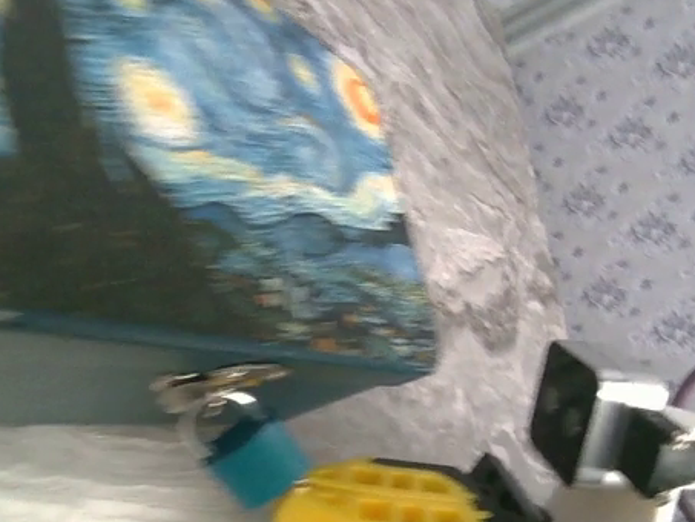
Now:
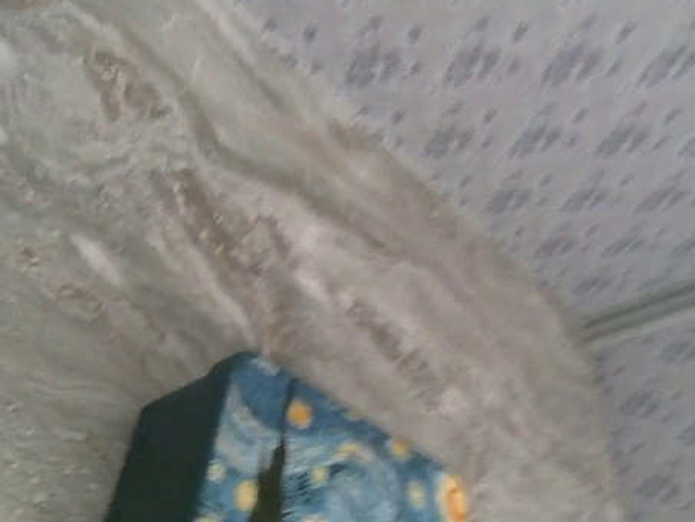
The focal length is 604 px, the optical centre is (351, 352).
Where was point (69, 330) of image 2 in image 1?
out of view
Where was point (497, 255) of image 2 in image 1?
out of view
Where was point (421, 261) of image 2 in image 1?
out of view
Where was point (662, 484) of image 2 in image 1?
[585, 196]
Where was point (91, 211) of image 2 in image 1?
out of view
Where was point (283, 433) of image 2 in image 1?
out of view
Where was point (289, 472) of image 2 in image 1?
out of view
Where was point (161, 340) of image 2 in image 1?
out of view
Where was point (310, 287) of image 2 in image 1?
out of view
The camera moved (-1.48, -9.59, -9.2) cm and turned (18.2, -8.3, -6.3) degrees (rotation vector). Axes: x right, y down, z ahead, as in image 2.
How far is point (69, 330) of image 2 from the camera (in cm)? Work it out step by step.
Match in image 1: out of view, so can't triangulate
Depth ≈ 27.7 cm
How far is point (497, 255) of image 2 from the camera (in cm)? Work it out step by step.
Match in image 1: out of view, so can't triangulate
Depth ≈ 69.2 cm
